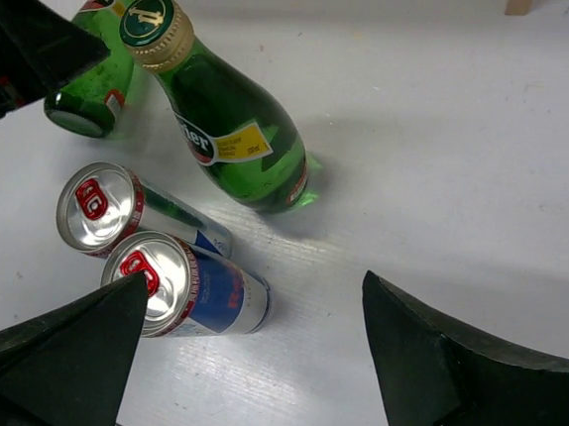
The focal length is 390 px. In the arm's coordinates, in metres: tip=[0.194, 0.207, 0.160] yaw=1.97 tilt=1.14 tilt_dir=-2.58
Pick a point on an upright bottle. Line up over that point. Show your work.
Upright bottle: at (239, 138)
Where the gripper would land: (329, 307)
Error right in the picture ≈ -0.023 m
Error up in the picture ≈ 0.082 m
Picture right, in the arm's axes = (cos(yaw), sin(yaw)) = (cos(1.97), sin(1.97)) = (-0.389, 0.921)
Picture up, in the arm's axes = (-sin(yaw), cos(yaw)) = (-0.921, -0.389)
Move = error right · picture right + error up · picture up = -0.023 · (-0.389, 0.921) + 0.082 · (-0.921, -0.389) = (-0.067, -0.053) m
Goal = tip + move = (0.194, 0.207) + (-0.067, -0.053) = (0.127, 0.154) m
Length of the move = √((-0.067)² + (-0.053)²) = 0.085 m
Lined up already (within 0.02 m)? 0.085 ≥ 0.02, so no
